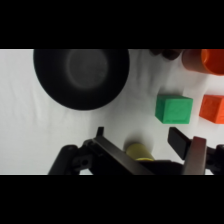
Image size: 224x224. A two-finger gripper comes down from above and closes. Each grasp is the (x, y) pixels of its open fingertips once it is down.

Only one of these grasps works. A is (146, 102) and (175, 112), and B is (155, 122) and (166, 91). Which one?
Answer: B

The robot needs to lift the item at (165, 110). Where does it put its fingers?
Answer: [[156, 121], [185, 93]]

